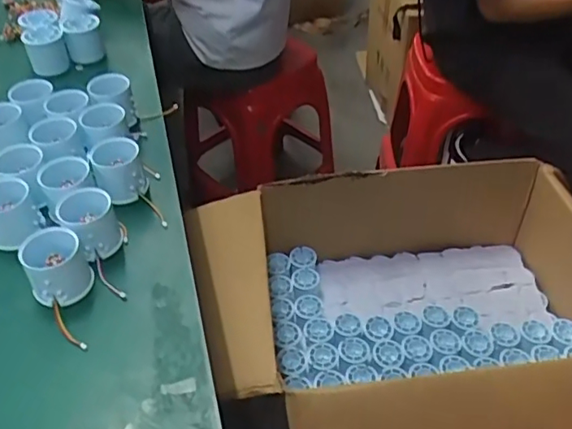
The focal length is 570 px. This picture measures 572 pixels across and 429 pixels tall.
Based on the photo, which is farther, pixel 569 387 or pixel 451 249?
pixel 451 249

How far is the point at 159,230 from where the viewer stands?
1.961ft

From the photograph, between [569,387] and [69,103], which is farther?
[569,387]

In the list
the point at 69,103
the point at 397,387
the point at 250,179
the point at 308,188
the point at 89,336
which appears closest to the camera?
the point at 89,336

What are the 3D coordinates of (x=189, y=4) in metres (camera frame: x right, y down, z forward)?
(-0.214, -0.468, 1.263)

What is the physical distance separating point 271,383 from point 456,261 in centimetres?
63.5

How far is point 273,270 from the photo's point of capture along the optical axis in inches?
47.17

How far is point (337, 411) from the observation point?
75.1cm

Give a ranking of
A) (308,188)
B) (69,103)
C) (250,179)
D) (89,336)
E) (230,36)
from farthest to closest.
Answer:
(250,179) → (230,36) → (308,188) → (69,103) → (89,336)

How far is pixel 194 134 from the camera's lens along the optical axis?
184.1 centimetres

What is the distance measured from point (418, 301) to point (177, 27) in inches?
31.91

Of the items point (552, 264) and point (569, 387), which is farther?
point (552, 264)

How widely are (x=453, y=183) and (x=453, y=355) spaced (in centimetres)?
34.1

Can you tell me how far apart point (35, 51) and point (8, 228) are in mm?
374

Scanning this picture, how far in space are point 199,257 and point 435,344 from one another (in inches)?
18.20

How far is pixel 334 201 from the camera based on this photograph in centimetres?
115.7

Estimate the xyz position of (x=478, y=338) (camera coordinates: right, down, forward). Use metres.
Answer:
(0.358, 0.230, 1.053)

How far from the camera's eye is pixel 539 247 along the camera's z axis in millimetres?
1275

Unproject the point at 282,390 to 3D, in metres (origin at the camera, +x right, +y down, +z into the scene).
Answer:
(-0.005, 0.243, 0.784)

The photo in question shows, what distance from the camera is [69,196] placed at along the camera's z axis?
1.874 feet

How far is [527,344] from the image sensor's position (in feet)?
3.407

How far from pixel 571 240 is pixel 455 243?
244 millimetres

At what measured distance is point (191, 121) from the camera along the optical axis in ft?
5.691
